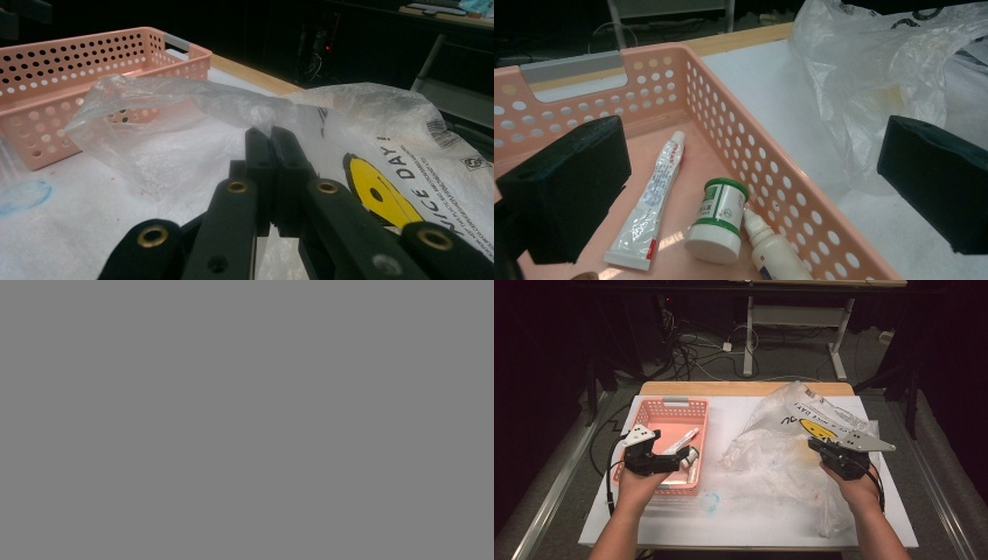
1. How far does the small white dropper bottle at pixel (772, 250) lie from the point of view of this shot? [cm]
18.0 centimetres
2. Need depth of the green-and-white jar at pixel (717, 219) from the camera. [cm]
18.2 centimetres
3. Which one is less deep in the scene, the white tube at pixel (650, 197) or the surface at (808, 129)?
The white tube at pixel (650, 197)
